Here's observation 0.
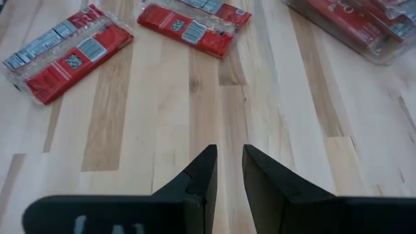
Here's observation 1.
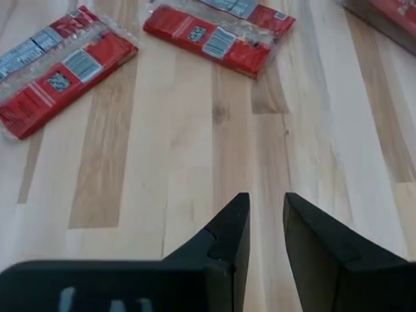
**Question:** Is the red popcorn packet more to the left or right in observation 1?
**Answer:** left

